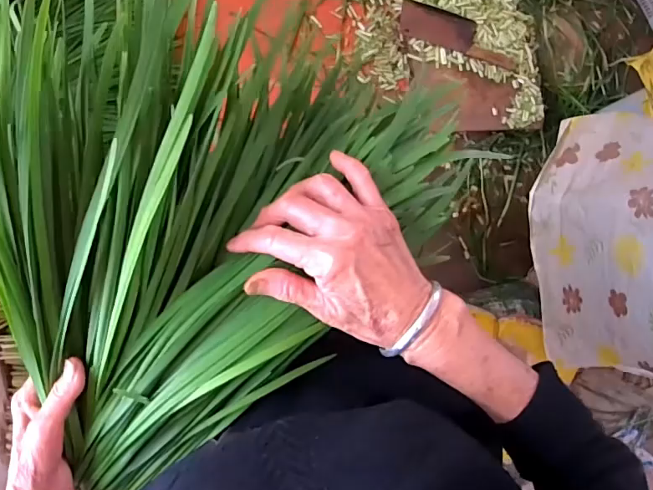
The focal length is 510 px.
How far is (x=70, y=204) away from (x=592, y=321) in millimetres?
941

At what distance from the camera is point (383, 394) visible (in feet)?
1.236

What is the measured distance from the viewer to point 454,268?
1345 mm

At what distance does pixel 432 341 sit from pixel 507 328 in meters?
0.819

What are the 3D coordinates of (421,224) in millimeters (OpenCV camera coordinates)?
(76, -17, 406)

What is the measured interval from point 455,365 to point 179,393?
0.633 feet

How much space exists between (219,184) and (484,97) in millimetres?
990

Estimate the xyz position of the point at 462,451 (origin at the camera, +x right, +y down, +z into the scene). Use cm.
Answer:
(8.3, 11.1, 26.7)

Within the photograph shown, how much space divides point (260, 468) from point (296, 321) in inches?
4.51

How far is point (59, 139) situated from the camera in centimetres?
29.9

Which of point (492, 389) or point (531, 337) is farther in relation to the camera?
point (531, 337)

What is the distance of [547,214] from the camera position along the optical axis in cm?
92.8

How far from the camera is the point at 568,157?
36.47 inches

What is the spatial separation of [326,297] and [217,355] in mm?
85

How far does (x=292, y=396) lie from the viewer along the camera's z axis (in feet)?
1.246

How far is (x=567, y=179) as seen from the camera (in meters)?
0.906

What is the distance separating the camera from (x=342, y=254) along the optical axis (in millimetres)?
323

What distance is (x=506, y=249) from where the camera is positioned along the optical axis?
137.2cm

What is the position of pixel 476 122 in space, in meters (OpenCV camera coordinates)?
(0.377, -0.295, 1.189)
